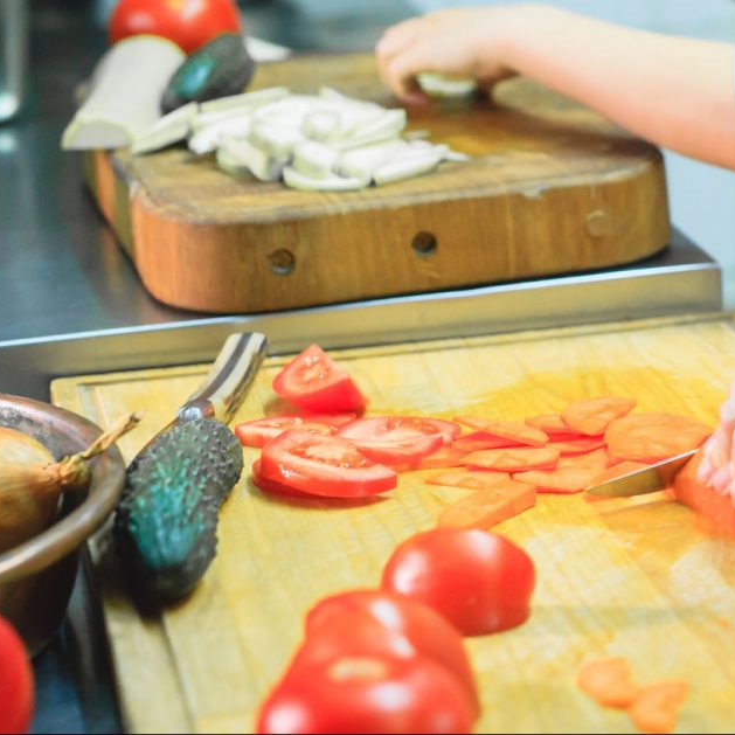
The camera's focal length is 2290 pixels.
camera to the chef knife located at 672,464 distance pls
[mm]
About 1134mm.
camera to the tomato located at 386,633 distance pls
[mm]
About 926mm.
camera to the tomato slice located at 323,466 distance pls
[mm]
About 1138mm.
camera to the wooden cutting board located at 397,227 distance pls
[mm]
About 1357mm.
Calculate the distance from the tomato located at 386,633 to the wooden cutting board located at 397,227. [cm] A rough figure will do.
The distance is about 47cm.
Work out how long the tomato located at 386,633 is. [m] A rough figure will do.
Maybe 0.07m.
